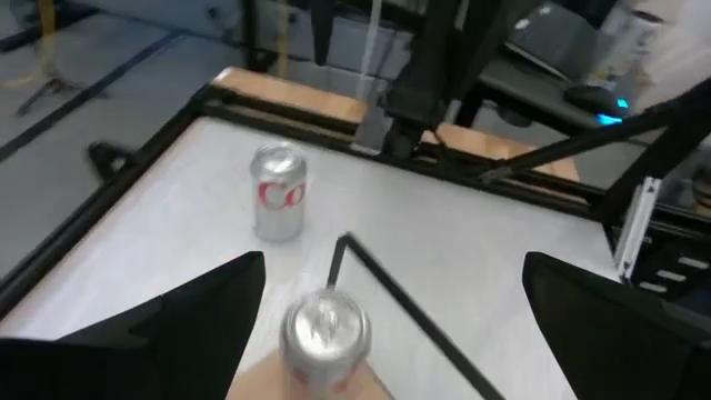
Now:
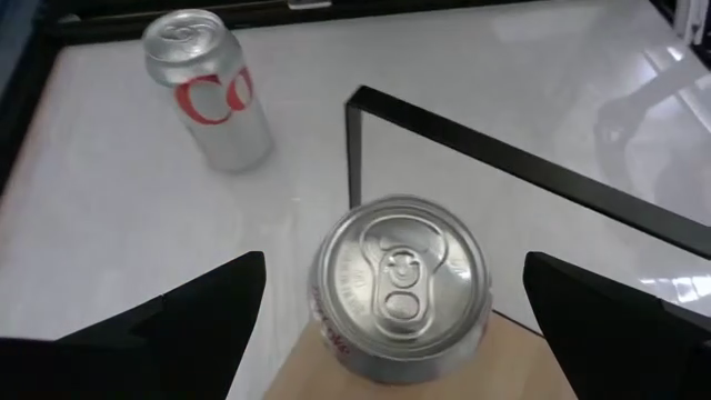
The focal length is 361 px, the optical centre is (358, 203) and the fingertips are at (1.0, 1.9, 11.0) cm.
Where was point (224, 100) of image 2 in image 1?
[284, 198]
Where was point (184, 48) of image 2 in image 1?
[275, 164]
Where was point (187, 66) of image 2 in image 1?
[272, 174]
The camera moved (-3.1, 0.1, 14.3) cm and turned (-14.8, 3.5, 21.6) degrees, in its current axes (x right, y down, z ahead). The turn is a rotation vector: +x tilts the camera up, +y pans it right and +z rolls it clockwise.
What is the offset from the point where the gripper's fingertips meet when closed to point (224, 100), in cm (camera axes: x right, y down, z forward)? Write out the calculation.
Same point in image 1: (284, 198)
Lens distortion: small
Without the rotation = (284, 198) rotated by (14.8, -3.5, -21.6) degrees = (244, 137)
Disparity in y = 137 - 100 = 37 px
Pixels from centre = 137 - 203 = -66 px
Depth = (focal length * move down - pixels from centre * move ahead) / disparity = (361 * 0.1 - (-66) * 14.3) / 37 = (36.1 - (-943.8)) / 37 = 979.9 / 37 = 26.5 cm
Right of the camera = (x - centre x) * depth / focal length = (224 - 358) * 26.5 / 361 = -9.8 cm
Down from the camera = (y - centre y) * depth / focal length = (100 - 203) * 26.5 / 361 = -7.6 cm
Offset = (right, down, depth) - fingertips = (-9.8, -7.6, 26.5) - (1.0, 1.9, 11.0) = (-10.8, -9.5, 15.5) cm
Is that point where the fingertips would close? no
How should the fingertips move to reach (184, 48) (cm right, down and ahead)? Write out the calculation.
Same point in image 1: (275, 164)
Lens distortion: small
Without the rotation = (275, 164) rotated by (14.8, -3.5, -21.6) degrees = (219, 107)
Disparity in y = 107 - 48 = 59 px
Pixels from centre = 107 - 203 = -96 px
Depth = (focal length * move down - pixels from centre * move ahead) / disparity = (361 * 0.1 - (-96) * 14.3) / 59 = (36.1 - (-1372.8)) / 59 = 1408.9 / 59 = 23.9 cm
Right of the camera: about -11.6 cm
Down from the camera: about -10.4 cm
Offset = (right, down, depth) - fingertips = (-11.6, -10.4, 23.9) - (1.0, 1.9, 11.0) = (-12.6, -12.3, 12.9) cm
Is that point where the fingertips would close? no
